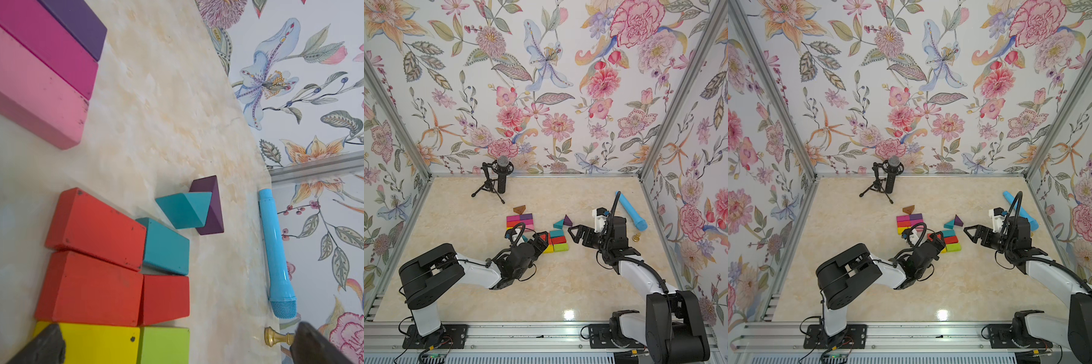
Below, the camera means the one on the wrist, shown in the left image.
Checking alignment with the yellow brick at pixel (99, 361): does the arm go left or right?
left
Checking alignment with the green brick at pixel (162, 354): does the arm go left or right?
left
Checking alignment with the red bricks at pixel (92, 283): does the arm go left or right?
left
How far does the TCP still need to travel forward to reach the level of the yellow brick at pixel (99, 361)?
about 1.7 cm
